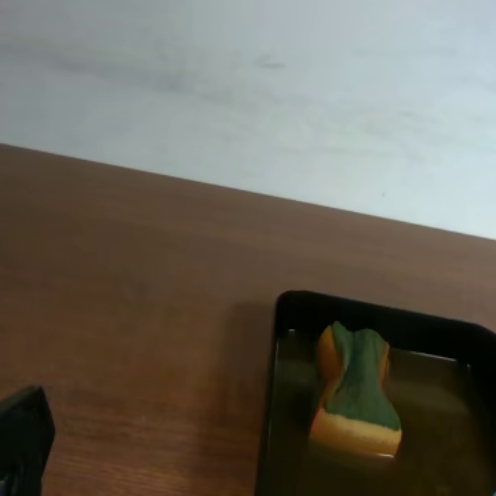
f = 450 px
Estimate the gripper-frame move that brings the fingertips to the sponge at (354, 426).
Answer:
5.1 centimeters right, 15.6 centimeters down and 13.6 centimeters forward
